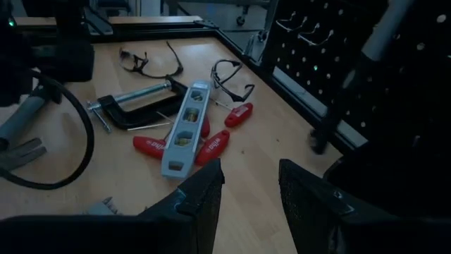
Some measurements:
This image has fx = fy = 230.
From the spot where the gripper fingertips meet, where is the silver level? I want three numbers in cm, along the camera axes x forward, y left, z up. (22.1, 7.2, 1.4)
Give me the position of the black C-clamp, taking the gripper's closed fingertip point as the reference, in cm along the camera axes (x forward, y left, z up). (29.0, 17.2, 5.7)
